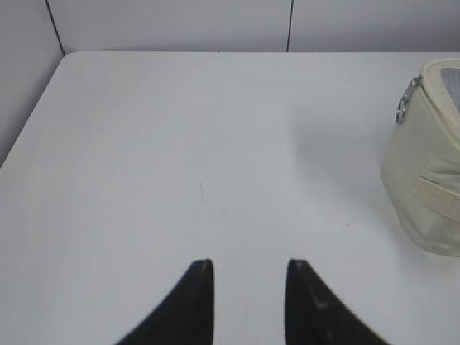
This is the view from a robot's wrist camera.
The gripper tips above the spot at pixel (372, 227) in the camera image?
No.
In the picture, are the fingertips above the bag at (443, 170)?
No.
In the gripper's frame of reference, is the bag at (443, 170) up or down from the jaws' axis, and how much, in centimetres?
Shift 5.6 centimetres down.
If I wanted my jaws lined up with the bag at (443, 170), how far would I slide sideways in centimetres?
18.1 centimetres to the right, more or less.
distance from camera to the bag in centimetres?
About 37.4 centimetres from the camera.
